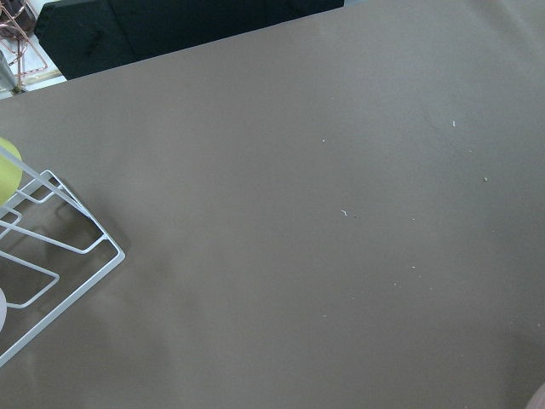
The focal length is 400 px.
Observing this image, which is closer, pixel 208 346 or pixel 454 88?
pixel 208 346

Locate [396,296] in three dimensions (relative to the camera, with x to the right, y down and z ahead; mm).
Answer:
(116, 85, 373)

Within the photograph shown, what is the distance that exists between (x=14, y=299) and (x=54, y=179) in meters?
0.129

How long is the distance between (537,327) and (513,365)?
0.043m

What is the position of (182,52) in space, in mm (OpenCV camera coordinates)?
(-111, -189, 486)

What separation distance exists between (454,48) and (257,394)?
44.4 cm

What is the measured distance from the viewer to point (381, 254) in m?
0.389

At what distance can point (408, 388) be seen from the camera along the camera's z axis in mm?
344

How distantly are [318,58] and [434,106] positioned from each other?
5.77 inches

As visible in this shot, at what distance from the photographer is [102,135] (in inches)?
17.53

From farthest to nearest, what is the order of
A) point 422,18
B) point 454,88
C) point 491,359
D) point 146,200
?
1. point 422,18
2. point 454,88
3. point 146,200
4. point 491,359

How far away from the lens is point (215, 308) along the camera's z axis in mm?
374

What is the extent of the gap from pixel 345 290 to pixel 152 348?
18.7 centimetres

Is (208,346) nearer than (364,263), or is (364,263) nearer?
(208,346)

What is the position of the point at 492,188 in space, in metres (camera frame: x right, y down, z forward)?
(0.228, -0.019, 0.411)

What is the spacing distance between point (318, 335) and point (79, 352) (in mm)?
220

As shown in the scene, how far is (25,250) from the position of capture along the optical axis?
39.8 centimetres

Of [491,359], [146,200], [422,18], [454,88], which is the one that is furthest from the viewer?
[422,18]

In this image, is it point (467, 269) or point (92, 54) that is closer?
point (467, 269)

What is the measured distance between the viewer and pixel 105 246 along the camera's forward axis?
15.67 inches

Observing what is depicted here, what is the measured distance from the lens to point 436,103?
450mm

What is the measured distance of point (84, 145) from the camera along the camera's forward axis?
441 mm

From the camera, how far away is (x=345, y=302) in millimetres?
373
